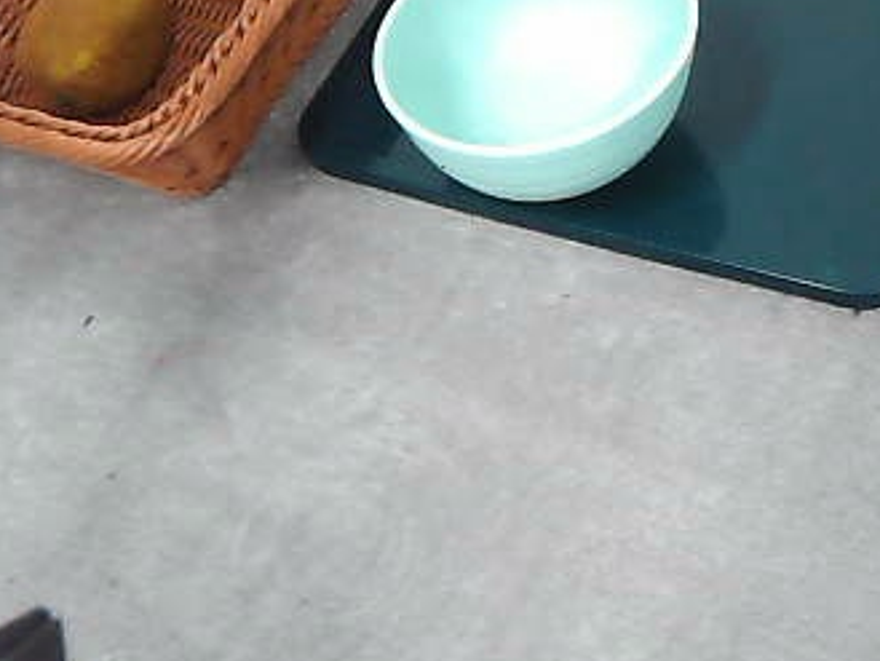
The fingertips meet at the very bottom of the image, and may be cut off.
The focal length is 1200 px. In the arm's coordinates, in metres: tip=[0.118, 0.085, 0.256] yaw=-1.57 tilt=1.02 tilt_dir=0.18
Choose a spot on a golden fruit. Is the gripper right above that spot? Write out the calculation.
Golden fruit: pixel (97, 33)
Going straight down, the gripper lands: below the image
Error right in the image ≈ -0.223 m
Error up in the image ≈ 0.355 m
Image right, in the arm's axes = (cos(yaw), sin(yaw)) = (cos(-1.57), sin(-1.57)) = (0.001, -1.000)
Image up, in the arm's axes = (-sin(yaw), cos(yaw)) = (1.000, 0.001)
Move = error right · image right + error up · image up = -0.223 · (0.001, -1.000) + 0.355 · (1.000, 0.001) = (0.355, 0.223) m
New position = tip + move = (0.118, 0.085) + (0.355, 0.223) = (0.473, 0.308) m
Distance to move = √(0.355² + 0.223²) = 0.419 m
Lined up (within 0.02 m)? 0.419 ≥ 0.02, so no
